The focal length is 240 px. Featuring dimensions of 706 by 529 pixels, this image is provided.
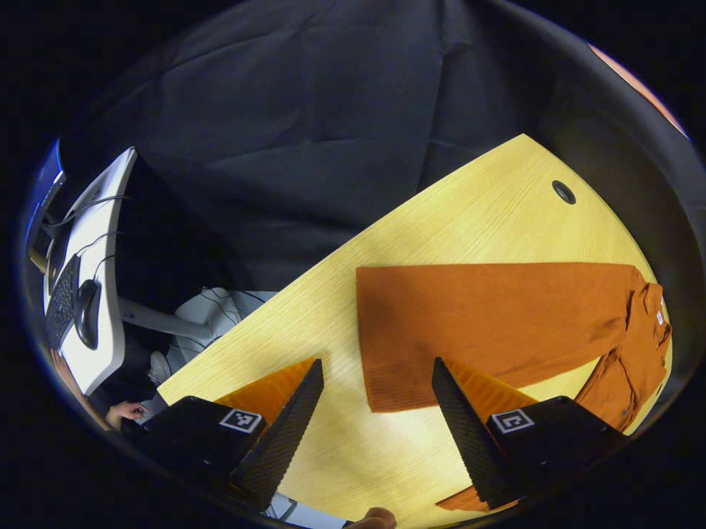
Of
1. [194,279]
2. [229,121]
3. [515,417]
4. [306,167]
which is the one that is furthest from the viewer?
[194,279]

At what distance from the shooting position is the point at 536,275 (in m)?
0.182

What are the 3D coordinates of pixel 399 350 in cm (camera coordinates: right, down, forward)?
(3.4, 7.3, 16.4)

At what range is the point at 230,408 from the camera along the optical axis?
71 millimetres

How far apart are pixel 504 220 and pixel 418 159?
403 millimetres

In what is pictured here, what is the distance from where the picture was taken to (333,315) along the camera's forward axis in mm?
177

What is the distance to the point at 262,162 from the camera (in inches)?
19.85

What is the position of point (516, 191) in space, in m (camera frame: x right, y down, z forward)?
(0.204, -0.109, 0.233)

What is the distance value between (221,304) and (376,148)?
2.974ft

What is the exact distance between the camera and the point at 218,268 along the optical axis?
95.5 cm

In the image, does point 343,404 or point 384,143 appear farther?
point 384,143

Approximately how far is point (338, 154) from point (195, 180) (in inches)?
16.45

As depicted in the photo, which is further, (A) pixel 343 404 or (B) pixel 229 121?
(B) pixel 229 121

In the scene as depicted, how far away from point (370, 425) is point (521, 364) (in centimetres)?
14.3

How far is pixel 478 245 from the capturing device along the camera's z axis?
0.201 meters

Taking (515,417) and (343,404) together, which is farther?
(343,404)

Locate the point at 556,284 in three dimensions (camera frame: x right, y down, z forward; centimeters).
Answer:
(21.0, 2.3, 17.6)

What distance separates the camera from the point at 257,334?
17.1 cm

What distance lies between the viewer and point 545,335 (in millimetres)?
158

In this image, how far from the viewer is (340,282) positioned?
0.616ft

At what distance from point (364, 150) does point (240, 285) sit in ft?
2.675

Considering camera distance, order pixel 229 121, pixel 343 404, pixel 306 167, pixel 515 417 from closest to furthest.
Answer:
pixel 515 417, pixel 343 404, pixel 229 121, pixel 306 167

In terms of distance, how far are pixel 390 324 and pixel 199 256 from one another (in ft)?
3.274
